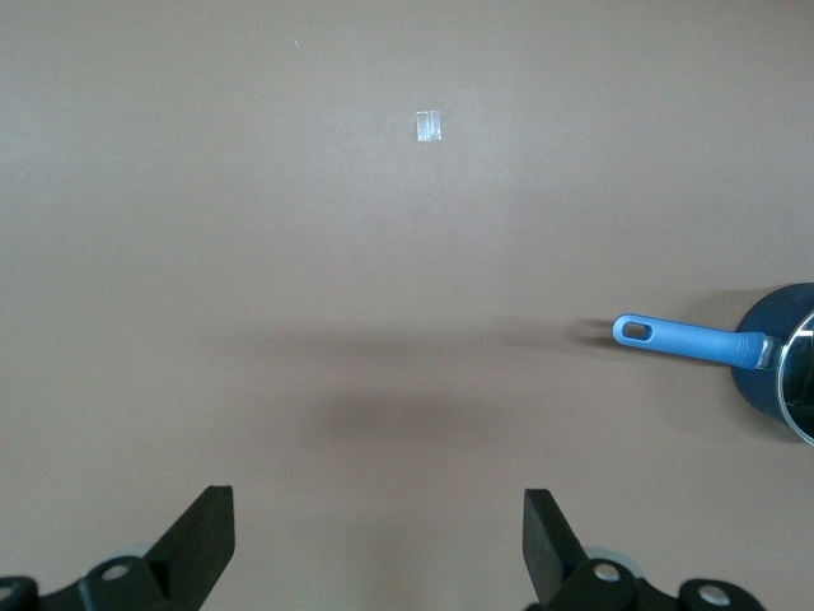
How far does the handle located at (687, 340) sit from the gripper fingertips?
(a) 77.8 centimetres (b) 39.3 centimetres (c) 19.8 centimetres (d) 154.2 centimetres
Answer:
(b)
